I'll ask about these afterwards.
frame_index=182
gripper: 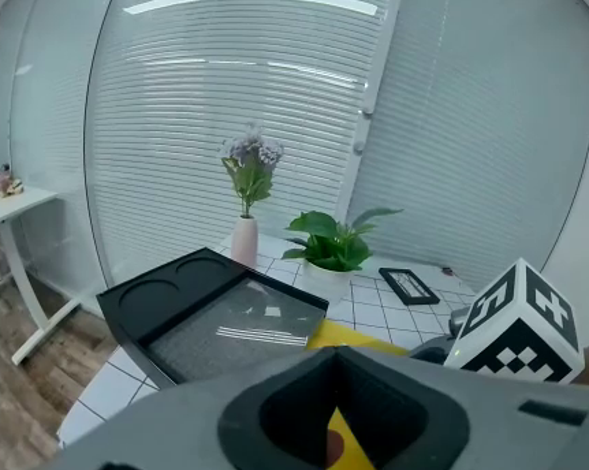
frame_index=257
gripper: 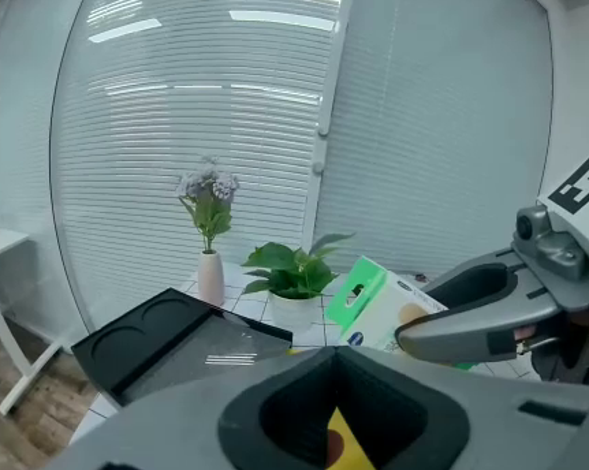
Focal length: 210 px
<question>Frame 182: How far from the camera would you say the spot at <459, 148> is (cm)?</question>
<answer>51</answer>
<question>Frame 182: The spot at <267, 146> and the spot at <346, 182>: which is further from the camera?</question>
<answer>spot at <346, 182></answer>
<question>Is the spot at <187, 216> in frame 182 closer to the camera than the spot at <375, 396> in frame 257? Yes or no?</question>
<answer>no</answer>
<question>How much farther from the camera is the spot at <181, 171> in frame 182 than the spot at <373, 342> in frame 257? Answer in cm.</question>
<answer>55</answer>
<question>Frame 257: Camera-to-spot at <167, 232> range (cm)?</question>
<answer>67</answer>
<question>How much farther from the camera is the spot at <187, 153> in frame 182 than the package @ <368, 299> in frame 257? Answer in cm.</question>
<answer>52</answer>
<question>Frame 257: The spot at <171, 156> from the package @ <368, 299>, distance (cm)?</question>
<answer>71</answer>
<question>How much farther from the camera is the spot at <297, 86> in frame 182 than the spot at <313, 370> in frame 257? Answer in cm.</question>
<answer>46</answer>
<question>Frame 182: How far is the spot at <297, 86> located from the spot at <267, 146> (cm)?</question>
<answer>32</answer>
